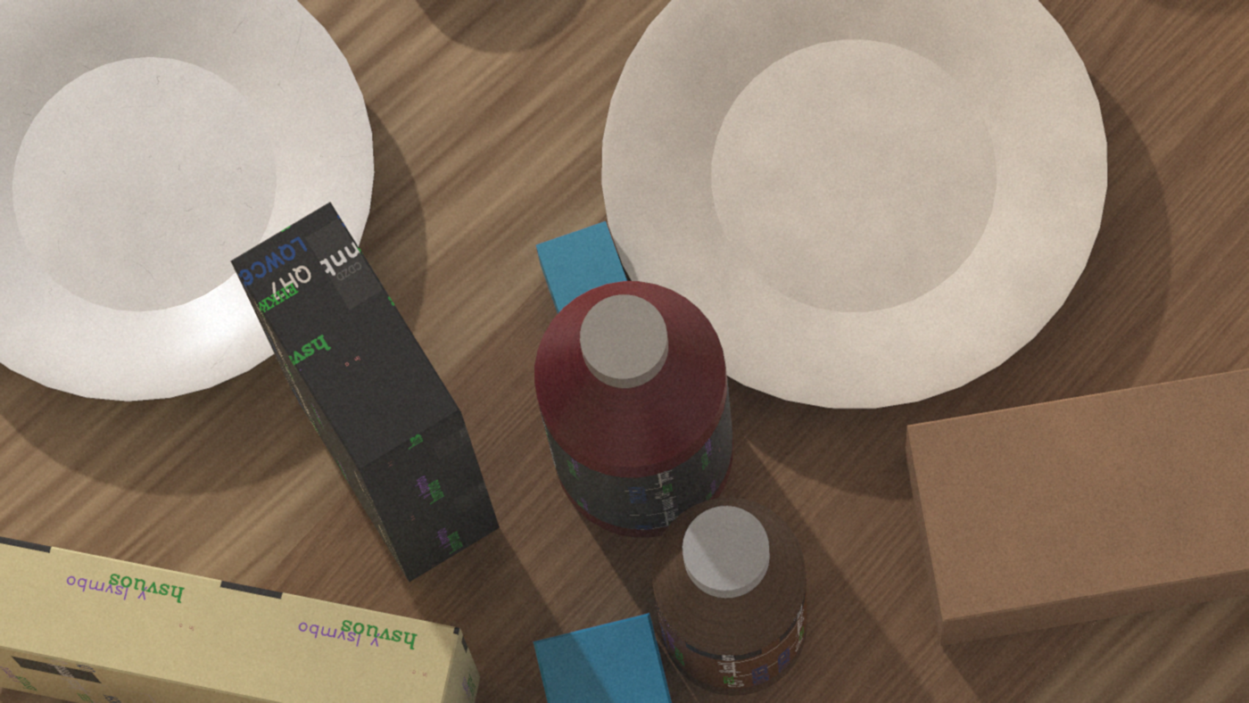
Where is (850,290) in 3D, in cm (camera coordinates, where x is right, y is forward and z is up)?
(8.6, 172.9, 2.3)

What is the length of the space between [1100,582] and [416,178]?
12.32 inches

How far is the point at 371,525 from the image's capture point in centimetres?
171.8

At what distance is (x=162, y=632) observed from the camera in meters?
1.613

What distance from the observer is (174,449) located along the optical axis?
1.731 m

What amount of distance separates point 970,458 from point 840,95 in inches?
6.56

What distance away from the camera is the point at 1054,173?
68.03 inches

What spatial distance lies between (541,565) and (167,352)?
16.5 cm

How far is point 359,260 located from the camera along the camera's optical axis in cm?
155.2

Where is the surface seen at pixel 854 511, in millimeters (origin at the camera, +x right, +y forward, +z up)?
(87, 1711, -61)

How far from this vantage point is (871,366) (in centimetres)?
171.1

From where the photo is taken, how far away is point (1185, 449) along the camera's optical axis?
1.663m

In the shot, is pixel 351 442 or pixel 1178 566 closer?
pixel 351 442

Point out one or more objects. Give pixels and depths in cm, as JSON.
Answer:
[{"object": "bottle", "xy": [635, 406], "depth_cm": 157.9}, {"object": "box", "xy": [368, 390], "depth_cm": 154.0}]

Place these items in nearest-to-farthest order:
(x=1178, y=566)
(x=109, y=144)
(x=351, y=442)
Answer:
(x=351, y=442) → (x=1178, y=566) → (x=109, y=144)

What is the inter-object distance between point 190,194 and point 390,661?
0.788 ft

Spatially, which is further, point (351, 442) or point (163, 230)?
point (163, 230)

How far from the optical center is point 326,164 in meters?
1.744
